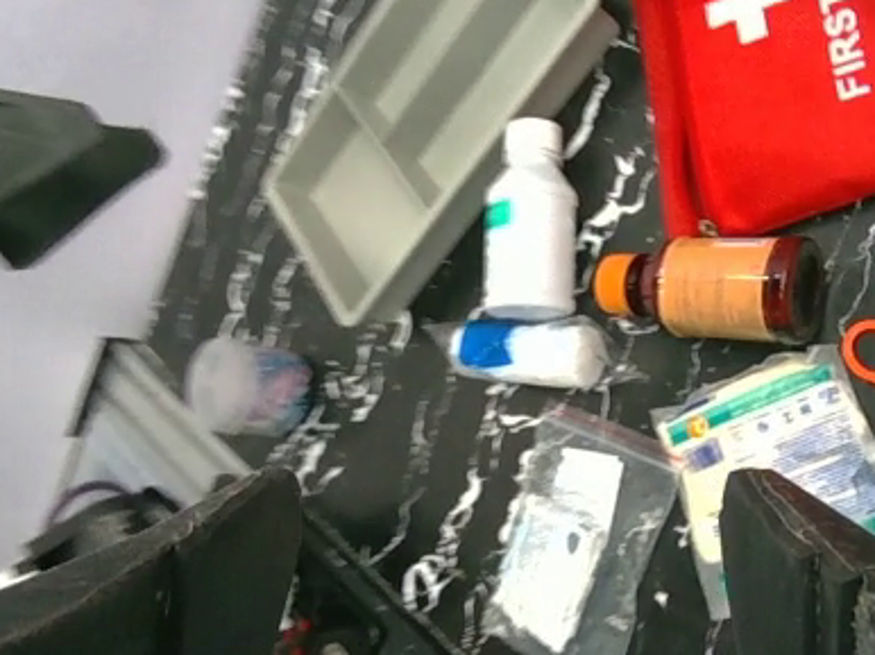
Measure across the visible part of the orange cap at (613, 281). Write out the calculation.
Actual size ≈ 2.7 cm
Endpoints: (610, 313), (617, 254)
Size in the image = √((617 − 610)² + (313 − 254)²) = 59 px
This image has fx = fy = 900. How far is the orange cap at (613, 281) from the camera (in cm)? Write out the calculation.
Distance from the camera = focal length × actual size ÷ size in the image = 900 × 2.7 ÷ 59 = 41.2 cm
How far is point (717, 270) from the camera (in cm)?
37.1
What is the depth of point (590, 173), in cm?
47.3
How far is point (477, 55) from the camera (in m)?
0.518
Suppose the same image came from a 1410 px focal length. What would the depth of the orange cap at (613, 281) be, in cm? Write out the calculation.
Distance from the camera = focal length × actual size ÷ size in the image = 1410 × 2.7 ÷ 59 = 64.5 cm
